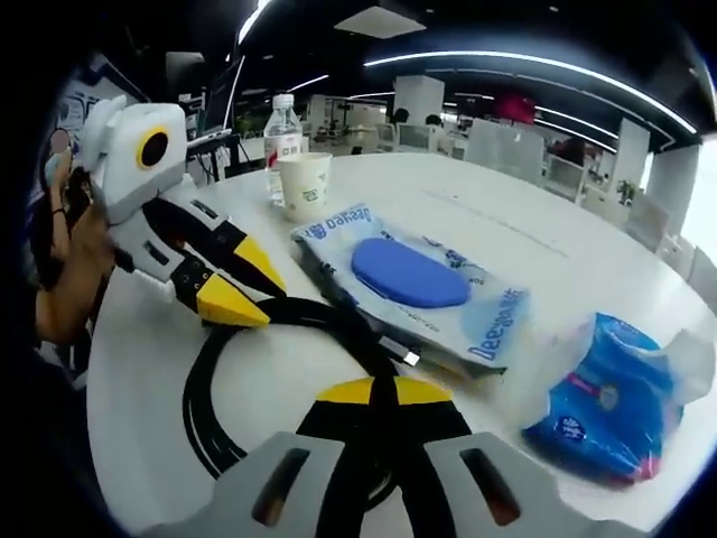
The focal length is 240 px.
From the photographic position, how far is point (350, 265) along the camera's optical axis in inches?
7.87

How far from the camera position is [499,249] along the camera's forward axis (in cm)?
27.2

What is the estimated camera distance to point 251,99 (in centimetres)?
376.8

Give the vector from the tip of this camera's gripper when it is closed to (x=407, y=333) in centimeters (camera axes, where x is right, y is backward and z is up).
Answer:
(0.6, -1.3, 1.9)

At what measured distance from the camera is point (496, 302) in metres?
0.171

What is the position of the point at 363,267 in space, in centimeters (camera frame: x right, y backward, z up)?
(-1.2, -19.0, 0.5)

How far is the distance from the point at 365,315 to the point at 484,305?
0.092m

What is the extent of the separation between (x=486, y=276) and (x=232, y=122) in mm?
753

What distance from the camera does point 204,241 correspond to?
0.132m

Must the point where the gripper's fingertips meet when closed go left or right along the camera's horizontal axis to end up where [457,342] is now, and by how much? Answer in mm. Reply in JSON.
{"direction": "right", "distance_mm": 35}

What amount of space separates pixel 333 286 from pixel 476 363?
0.379 feet

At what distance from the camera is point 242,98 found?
11.950 ft

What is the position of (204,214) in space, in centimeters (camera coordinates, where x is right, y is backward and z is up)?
(-12.4, -13.3, 4.2)

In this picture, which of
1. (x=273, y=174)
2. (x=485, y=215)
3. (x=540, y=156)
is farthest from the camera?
(x=540, y=156)

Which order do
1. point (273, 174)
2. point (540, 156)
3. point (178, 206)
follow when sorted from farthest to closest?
point (540, 156) > point (273, 174) > point (178, 206)

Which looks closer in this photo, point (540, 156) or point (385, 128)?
point (540, 156)

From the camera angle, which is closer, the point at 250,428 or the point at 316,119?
the point at 250,428

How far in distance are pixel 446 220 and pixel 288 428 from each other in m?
0.314

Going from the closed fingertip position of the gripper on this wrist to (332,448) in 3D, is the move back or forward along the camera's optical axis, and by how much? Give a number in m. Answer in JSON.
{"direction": "back", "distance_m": 0.075}

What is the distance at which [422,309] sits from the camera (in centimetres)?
16.3

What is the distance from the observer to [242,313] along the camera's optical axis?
0.122 metres

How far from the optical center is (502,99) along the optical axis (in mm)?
2261

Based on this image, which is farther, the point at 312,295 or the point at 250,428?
the point at 312,295

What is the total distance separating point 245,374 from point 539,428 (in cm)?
17.4

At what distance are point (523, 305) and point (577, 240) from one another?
0.341 metres

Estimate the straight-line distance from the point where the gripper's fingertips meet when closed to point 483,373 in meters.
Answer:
0.049

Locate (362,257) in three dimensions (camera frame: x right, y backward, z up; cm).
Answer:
(-1.4, -20.2, 1.4)
